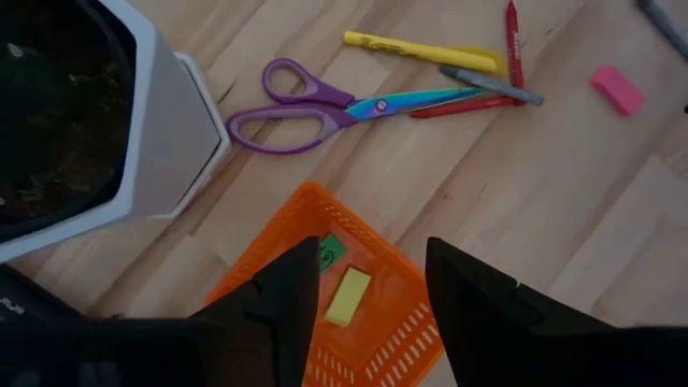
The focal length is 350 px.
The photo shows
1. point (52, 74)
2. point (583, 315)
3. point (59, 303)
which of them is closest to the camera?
point (583, 315)

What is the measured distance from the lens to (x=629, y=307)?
0.322 meters

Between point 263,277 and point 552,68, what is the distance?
32.7 cm

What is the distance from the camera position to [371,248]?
28.6 cm

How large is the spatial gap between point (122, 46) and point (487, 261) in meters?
0.296

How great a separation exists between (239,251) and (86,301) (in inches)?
4.91

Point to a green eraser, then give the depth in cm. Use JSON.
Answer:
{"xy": [329, 253], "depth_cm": 28.1}

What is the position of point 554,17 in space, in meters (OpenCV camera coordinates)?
(0.181, -0.156, 0.299)

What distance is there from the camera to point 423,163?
0.294 m

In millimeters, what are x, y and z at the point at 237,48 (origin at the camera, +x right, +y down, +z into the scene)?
(-86, -117, 274)

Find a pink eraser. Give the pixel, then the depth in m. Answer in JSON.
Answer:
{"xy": [617, 88], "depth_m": 0.304}

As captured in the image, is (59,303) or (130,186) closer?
(130,186)

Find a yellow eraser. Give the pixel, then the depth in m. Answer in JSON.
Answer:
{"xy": [348, 296], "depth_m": 0.284}

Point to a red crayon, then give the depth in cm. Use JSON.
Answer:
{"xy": [512, 43], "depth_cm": 29.3}

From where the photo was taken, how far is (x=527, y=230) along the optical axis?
30.7 centimetres

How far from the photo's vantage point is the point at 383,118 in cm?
28.8

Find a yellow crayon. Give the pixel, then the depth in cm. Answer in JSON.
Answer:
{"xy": [424, 51], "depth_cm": 28.0}

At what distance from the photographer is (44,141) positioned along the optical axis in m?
0.152

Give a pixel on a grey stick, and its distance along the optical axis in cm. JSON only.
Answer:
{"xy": [489, 83], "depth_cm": 28.6}

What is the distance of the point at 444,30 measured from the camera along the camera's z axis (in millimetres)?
290

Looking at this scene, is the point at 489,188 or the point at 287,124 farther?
the point at 489,188

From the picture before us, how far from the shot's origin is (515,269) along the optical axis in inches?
12.13

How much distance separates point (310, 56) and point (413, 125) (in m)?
0.101
